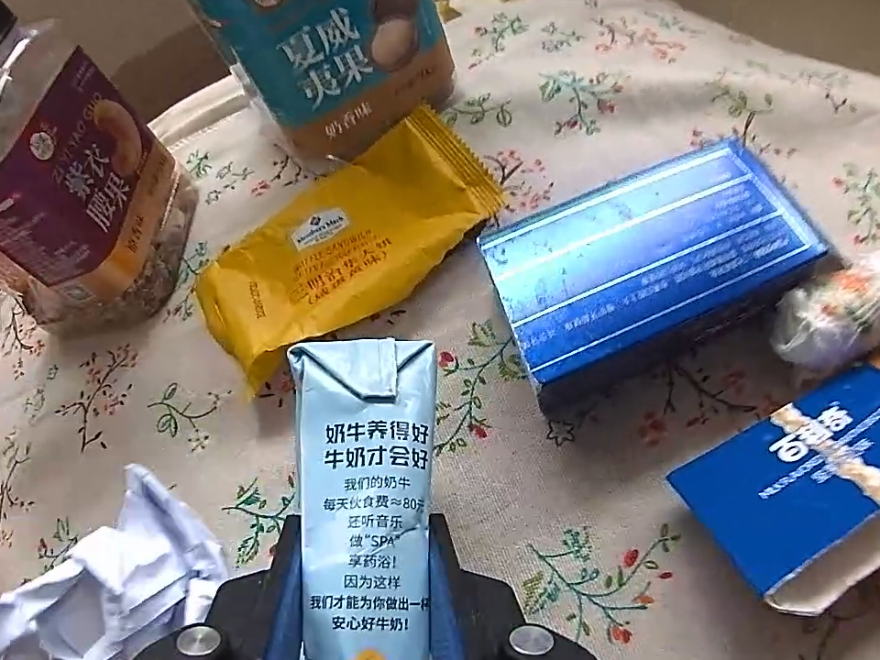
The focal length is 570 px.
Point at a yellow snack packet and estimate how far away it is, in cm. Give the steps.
Location: (350, 248)
Endpoints: (217, 342), (476, 156)
Apparent span = sqrt((476 - 217)**2 + (342 - 156)**2) = 319 px
Actual span ~ 12.7 cm
Distance from the camera = focal length * actual span / apparent span = 570 * 12.7 / 319 = 22.7 cm
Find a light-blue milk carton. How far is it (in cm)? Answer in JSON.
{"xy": [366, 505], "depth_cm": 10.9}
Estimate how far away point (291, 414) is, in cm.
21.1
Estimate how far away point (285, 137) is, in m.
0.24
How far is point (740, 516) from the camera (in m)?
0.12
